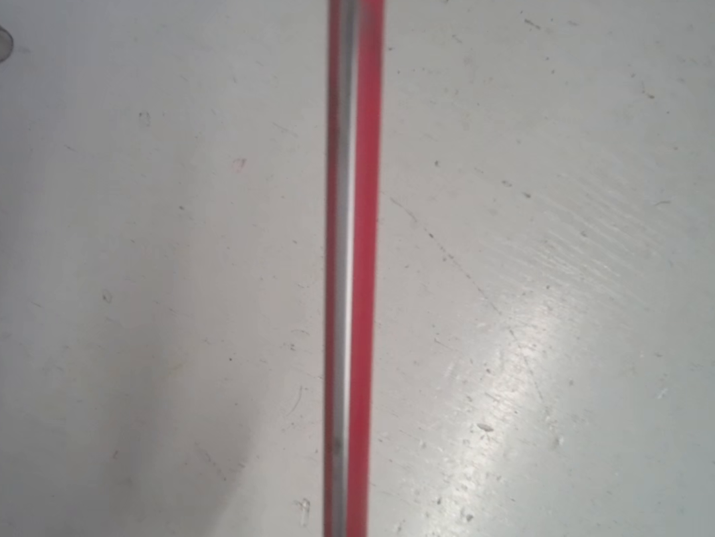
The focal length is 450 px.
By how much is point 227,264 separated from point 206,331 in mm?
22

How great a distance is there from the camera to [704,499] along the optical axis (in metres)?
0.172

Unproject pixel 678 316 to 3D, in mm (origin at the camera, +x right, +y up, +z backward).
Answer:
(117, -18, -176)

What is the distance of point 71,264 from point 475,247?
136 mm

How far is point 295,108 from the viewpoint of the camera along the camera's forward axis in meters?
0.157

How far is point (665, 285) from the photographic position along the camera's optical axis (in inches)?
6.93

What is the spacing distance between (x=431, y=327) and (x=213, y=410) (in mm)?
80

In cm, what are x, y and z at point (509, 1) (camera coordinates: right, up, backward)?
(5.2, 8.5, -17.4)

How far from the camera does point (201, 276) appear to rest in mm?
146

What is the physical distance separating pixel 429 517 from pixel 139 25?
18.3 cm

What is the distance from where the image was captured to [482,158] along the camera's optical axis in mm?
168

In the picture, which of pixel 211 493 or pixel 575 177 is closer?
pixel 211 493

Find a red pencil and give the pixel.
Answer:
(360, 243)

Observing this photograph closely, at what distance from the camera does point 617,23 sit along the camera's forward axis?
0.593 ft

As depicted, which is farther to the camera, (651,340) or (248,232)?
(651,340)

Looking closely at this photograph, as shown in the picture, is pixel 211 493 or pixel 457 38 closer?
pixel 211 493

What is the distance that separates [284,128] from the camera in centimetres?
15.6

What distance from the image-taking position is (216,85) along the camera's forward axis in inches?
6.03
